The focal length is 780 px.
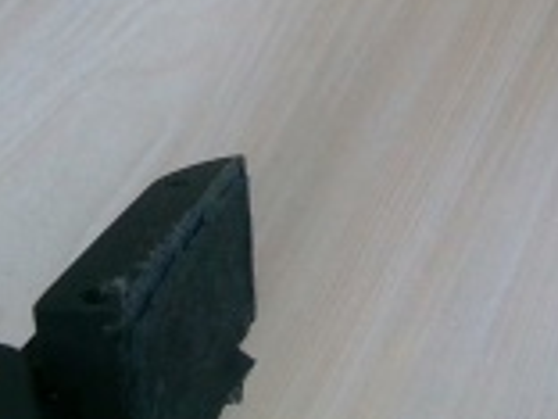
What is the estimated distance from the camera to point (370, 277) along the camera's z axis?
25.3cm

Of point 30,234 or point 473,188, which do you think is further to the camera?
point 473,188

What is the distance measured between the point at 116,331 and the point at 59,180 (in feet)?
0.61

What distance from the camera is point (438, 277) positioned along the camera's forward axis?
25.6cm

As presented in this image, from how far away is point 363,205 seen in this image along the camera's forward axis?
260 mm

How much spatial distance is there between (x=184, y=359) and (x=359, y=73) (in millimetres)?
206

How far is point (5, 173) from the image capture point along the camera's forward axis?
0.815 feet

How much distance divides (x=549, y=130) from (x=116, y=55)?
0.506 feet

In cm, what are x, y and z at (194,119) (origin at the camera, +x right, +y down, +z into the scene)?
(-2.6, -2.9, 26.2)

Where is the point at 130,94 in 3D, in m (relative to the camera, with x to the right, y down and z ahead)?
(-0.046, -0.037, 0.262)

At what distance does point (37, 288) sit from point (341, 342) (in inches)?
3.49

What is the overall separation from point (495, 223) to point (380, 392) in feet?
0.23

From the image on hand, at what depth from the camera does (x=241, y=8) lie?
27.7 centimetres

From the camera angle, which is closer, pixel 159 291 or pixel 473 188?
pixel 159 291

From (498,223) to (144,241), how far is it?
0.20m

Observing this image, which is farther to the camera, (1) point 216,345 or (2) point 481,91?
(2) point 481,91

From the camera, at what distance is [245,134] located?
0.859 ft

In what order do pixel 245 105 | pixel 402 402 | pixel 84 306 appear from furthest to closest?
1. pixel 245 105
2. pixel 402 402
3. pixel 84 306

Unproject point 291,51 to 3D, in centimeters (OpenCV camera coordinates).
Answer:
(0.5, -5.5, 27.4)

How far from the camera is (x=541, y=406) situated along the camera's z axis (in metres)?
0.25

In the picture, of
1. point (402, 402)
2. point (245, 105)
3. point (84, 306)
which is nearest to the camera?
point (84, 306)

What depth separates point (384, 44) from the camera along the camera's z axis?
0.920ft

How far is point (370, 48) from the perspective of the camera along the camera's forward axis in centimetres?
27.9
